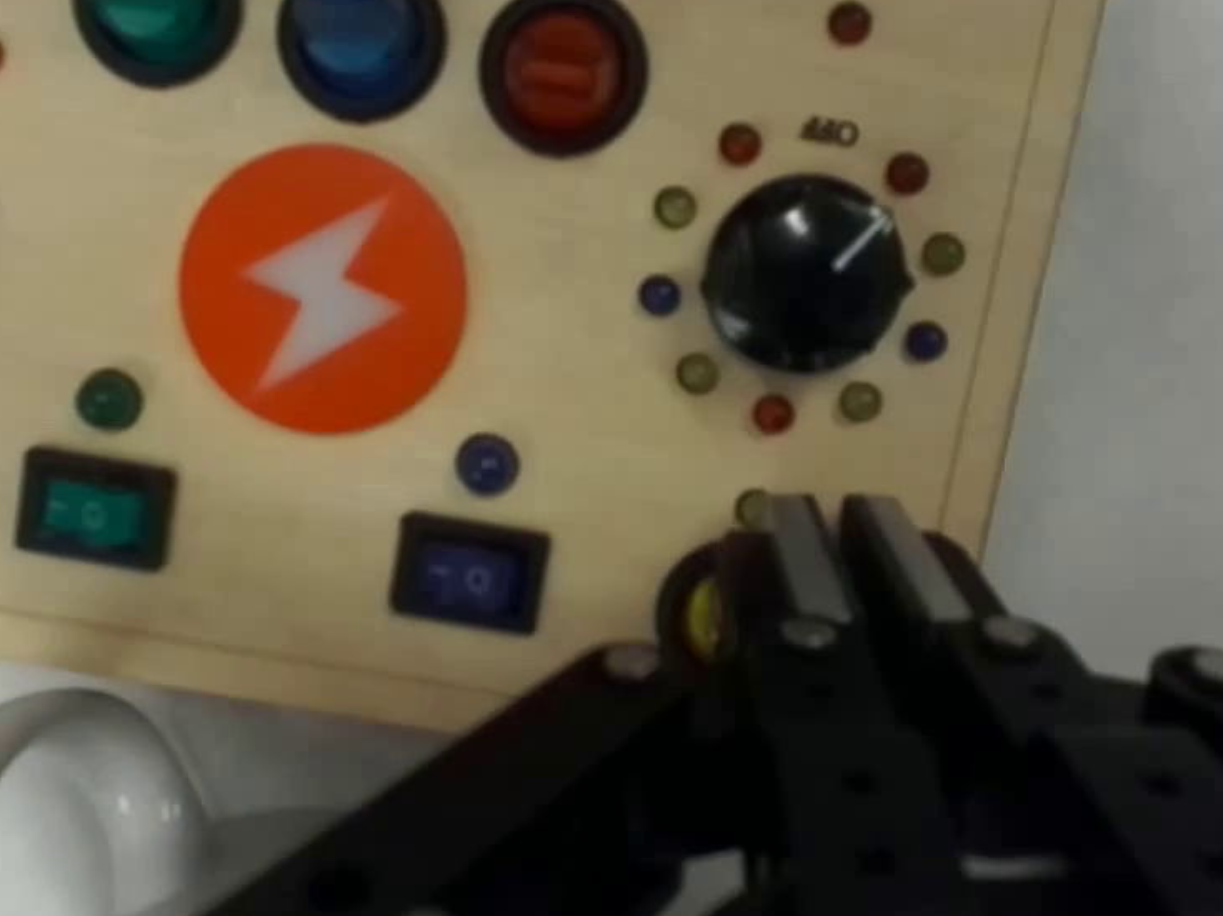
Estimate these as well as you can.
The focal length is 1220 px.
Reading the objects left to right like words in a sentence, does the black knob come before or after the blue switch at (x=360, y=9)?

after

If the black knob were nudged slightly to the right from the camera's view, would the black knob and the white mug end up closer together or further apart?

further apart

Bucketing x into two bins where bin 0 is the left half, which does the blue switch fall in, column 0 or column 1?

column 0

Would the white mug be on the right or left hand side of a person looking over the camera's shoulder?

left

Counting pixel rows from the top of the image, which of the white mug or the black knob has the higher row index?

the white mug

